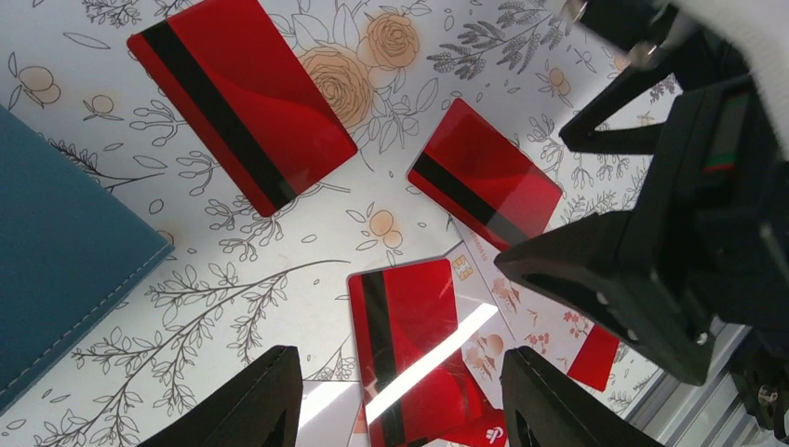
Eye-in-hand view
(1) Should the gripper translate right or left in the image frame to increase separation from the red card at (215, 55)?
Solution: right
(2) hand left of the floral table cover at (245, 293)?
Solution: no
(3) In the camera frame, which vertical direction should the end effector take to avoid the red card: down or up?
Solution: down
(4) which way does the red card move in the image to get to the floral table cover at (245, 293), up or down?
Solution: down
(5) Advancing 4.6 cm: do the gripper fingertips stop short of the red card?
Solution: yes
